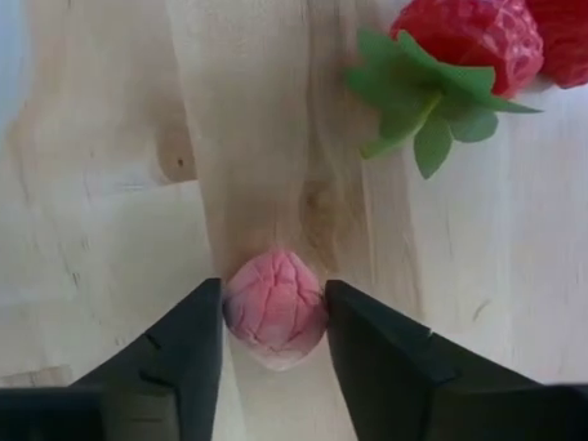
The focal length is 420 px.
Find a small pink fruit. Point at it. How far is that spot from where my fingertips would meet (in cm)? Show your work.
Where the fingertips would meet: pixel (285, 299), depth ≈ 10.9 cm
Small pink fruit: pixel (274, 304), depth ≈ 10.0 cm
Forward = object depth − fingertip depth = 10.0 − 10.9 = -0.9 cm
Right of the fingertips ≈ -0.4 cm
Down from the fingertips ≈ 0.0 cm
Straight-line distance = √(forward² + right² + down²) = √((-0.9)² + (-0.4)² + 0.0²) = 1.0 cm
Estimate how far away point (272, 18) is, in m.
0.105
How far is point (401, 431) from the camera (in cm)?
7.0
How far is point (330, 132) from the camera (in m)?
0.113
